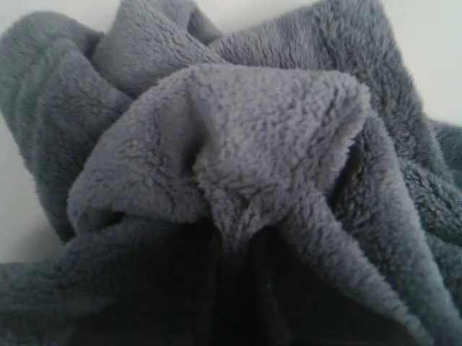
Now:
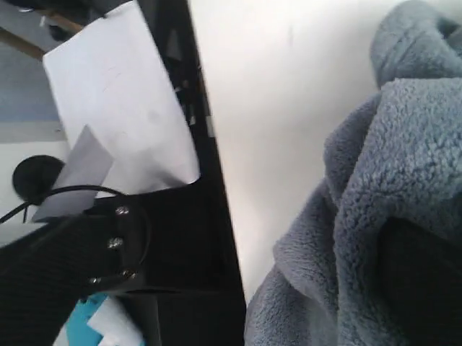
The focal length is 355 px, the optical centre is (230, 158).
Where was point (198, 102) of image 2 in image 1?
out of view
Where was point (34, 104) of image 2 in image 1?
out of view
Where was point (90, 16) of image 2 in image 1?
out of view
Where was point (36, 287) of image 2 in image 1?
on the gripper
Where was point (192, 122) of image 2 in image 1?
out of view
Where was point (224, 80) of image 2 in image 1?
out of view
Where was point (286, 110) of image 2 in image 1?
out of view
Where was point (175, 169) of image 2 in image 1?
out of view
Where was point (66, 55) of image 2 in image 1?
out of view
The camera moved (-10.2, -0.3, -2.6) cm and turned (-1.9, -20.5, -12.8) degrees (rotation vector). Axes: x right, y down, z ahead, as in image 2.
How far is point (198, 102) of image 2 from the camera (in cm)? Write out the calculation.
Same point in image 1: out of view, so can't triangulate
Depth ~ 39.3 cm
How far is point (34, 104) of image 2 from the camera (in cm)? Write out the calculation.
Same point in image 1: out of view, so can't triangulate
Depth ~ 168.8 cm
